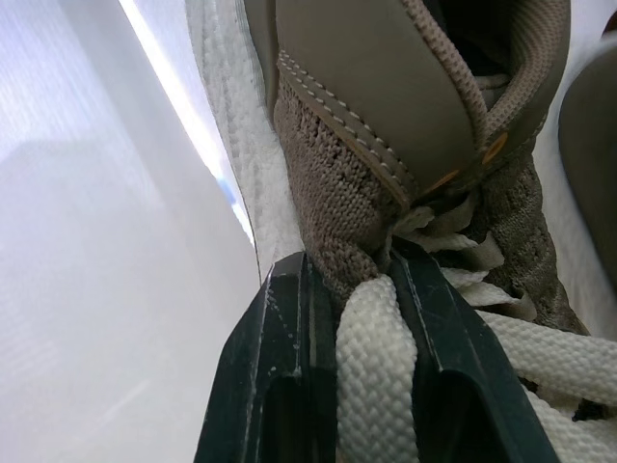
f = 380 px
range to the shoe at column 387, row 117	0.062 meters
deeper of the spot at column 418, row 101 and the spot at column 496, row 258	The spot at column 496, row 258
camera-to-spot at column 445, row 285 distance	0.067 meters
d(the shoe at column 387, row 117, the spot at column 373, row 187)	0.012 meters
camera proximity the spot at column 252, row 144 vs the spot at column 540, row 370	The spot at column 540, row 370
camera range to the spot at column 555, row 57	0.070 meters
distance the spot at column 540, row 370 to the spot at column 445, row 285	0.032 meters
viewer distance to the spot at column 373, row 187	0.064 meters
